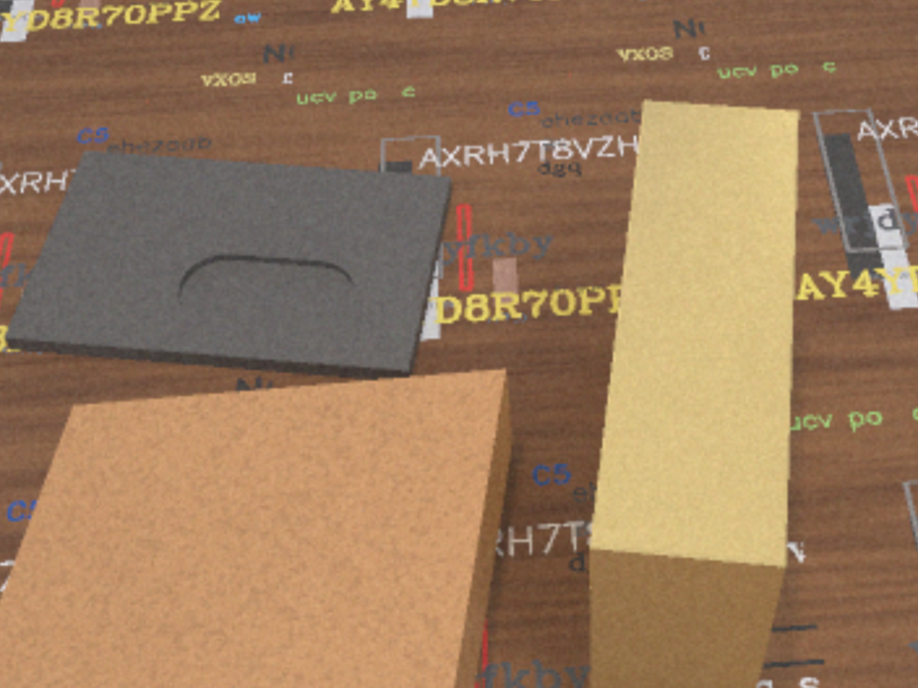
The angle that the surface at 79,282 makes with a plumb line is 90°.
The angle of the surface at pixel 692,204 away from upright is 90°.
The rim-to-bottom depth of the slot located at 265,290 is 0.4 cm.
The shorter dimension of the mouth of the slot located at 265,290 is 3.3 cm.
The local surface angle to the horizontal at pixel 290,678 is 15°.
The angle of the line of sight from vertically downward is 37°.
